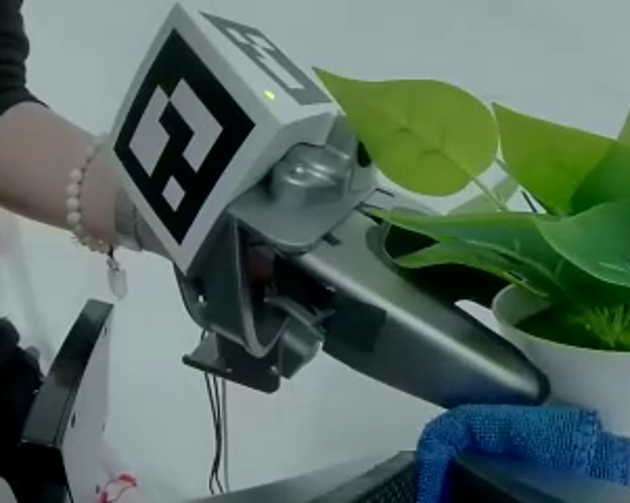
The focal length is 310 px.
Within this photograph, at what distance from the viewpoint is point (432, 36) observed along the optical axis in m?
0.419

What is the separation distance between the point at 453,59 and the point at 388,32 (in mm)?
106

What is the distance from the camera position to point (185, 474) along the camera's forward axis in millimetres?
617

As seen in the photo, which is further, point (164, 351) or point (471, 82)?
point (164, 351)

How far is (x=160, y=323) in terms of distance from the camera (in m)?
0.582

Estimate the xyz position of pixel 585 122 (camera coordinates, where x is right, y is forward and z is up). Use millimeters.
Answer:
(393, 358, 223)

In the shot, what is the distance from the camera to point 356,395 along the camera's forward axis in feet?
1.481

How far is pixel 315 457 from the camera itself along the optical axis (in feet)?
1.577

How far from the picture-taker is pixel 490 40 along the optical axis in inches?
15.48

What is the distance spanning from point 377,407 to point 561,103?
557mm

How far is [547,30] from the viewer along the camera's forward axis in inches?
14.28

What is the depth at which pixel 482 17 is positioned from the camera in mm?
393

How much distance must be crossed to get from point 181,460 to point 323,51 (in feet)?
2.587

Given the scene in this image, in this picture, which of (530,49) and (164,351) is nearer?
(530,49)

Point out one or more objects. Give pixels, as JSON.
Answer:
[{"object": "cloth", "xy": [520, 443]}]

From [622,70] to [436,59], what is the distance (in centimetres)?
32.2

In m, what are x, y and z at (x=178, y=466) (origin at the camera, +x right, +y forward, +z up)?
(-0.323, 0.620, -0.429)
